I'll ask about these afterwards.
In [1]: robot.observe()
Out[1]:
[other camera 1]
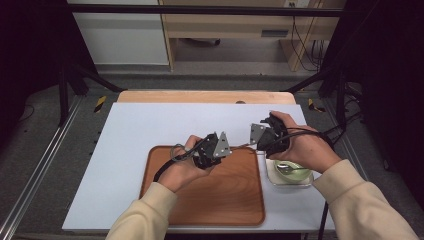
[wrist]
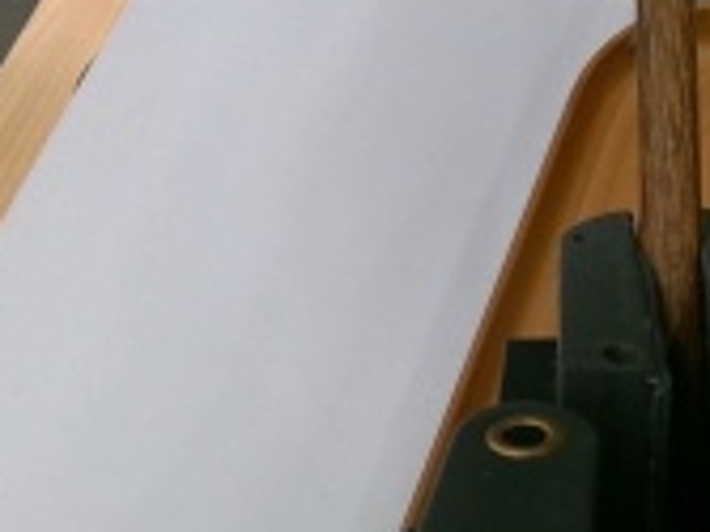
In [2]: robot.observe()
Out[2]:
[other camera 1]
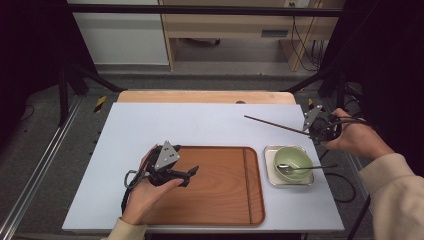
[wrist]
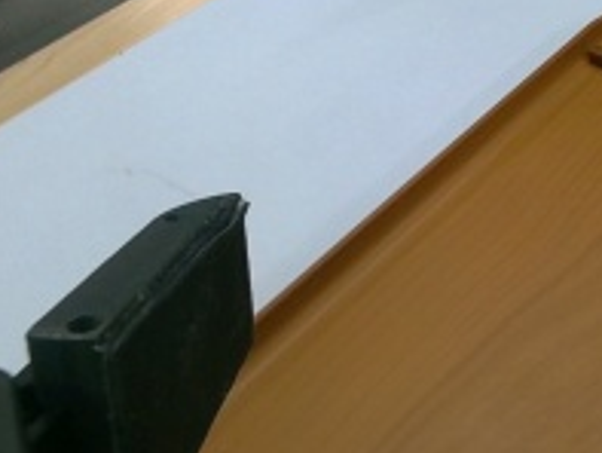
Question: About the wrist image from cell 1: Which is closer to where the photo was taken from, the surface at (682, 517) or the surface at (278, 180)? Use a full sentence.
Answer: Between the surface at (682, 517) and the surface at (278, 180), the one closer to the camera is the surface at (682, 517).

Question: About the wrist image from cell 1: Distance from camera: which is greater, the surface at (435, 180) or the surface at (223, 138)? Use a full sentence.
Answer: Given the surface at (435, 180) and the surface at (223, 138), the farther one from the lens is the surface at (223, 138).

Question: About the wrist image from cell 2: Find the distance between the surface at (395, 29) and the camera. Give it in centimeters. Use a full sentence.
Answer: From the lens, the surface at (395, 29) is about 36 centimeters away.

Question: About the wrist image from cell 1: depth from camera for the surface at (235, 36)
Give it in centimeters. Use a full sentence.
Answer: The depth of the surface at (235, 36) is 36 centimeters.

